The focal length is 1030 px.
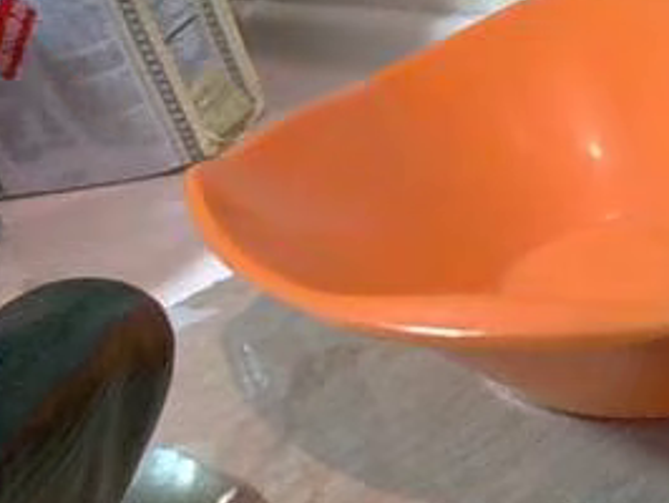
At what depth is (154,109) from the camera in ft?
1.45

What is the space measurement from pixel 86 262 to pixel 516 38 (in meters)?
0.18

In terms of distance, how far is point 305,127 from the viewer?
28.1 cm

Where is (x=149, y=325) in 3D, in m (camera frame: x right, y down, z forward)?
(-0.018, 0.007, 0.098)

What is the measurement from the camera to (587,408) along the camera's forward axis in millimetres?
216

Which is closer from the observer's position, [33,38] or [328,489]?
[328,489]

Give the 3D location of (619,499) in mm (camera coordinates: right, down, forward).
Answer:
(56, 49, 199)

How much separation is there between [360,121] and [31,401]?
0.728 ft

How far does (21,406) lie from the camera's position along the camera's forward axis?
0.07m

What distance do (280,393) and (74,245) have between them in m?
0.18

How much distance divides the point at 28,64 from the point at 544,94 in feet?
0.78

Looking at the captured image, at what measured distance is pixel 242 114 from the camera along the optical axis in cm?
48.1

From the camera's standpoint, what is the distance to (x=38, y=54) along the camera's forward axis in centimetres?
43.7

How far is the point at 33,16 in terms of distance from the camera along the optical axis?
1.401ft

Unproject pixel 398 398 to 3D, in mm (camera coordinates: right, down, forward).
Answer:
(16, 36, 249)

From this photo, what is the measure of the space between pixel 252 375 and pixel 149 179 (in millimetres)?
203

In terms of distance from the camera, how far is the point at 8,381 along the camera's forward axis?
0.254ft

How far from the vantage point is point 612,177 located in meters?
0.29

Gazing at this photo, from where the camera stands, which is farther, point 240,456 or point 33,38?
point 33,38

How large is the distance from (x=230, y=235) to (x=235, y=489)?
0.06 metres
